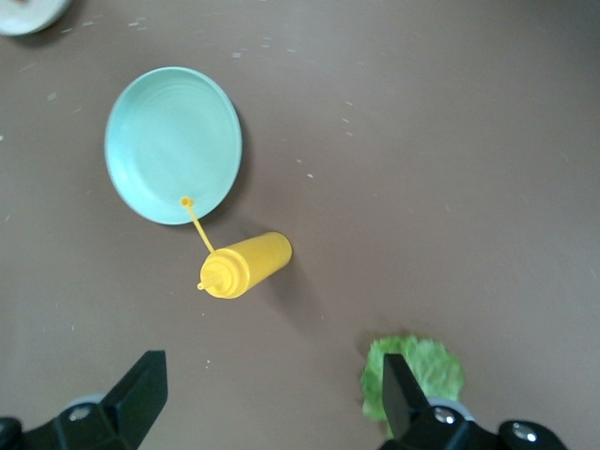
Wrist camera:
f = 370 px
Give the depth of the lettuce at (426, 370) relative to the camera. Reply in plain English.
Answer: 422 mm, roughly.
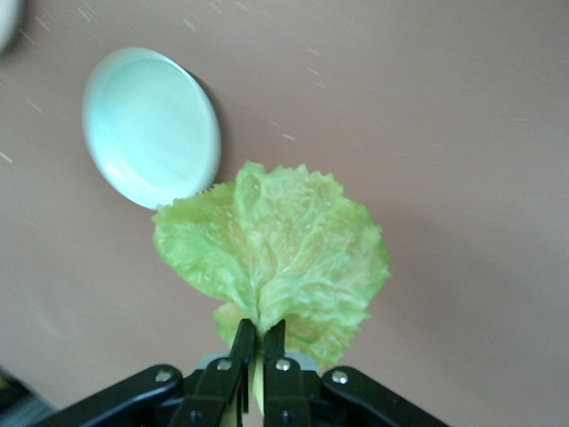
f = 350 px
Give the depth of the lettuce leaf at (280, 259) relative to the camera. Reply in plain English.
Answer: 156 mm, roughly.
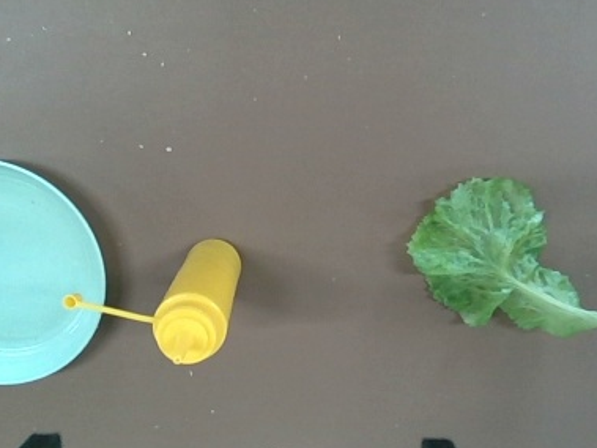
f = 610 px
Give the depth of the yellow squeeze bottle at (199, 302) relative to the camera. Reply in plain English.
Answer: 383 mm, roughly.
